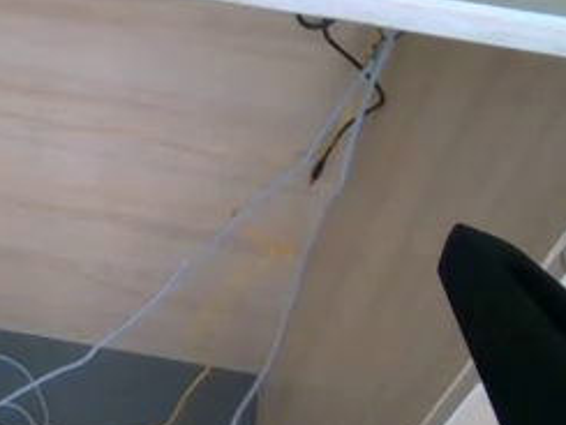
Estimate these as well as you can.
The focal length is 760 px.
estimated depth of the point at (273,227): 108 cm
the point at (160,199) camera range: 104 cm
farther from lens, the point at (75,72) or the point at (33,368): the point at (33,368)
